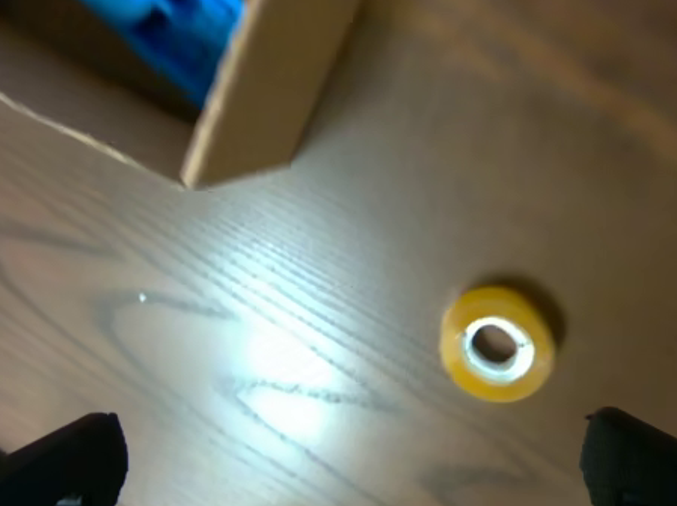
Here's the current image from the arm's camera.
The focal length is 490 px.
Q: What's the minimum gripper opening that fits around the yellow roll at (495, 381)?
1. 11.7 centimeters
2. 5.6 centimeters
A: 2
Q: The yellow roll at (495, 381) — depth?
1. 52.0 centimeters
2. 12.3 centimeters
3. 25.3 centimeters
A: 3
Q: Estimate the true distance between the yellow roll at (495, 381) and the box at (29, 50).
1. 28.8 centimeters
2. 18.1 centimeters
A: 1
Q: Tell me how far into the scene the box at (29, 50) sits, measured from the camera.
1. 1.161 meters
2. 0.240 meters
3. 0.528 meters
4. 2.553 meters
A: 2
